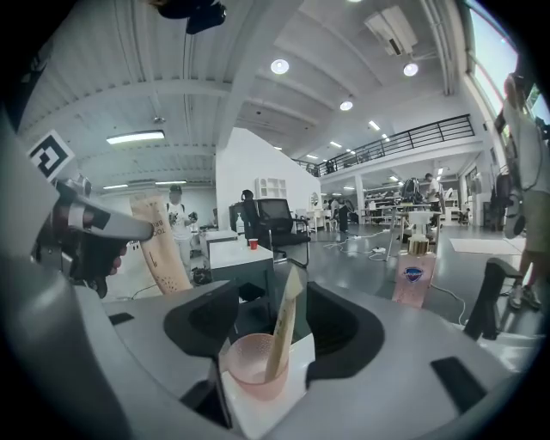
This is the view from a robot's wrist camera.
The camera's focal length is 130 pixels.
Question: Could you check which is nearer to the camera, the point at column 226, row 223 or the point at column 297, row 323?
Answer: point at column 297, row 323

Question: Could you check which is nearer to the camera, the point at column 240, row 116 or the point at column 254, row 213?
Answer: point at column 254, row 213

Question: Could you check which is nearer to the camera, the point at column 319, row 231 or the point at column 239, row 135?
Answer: point at column 239, row 135

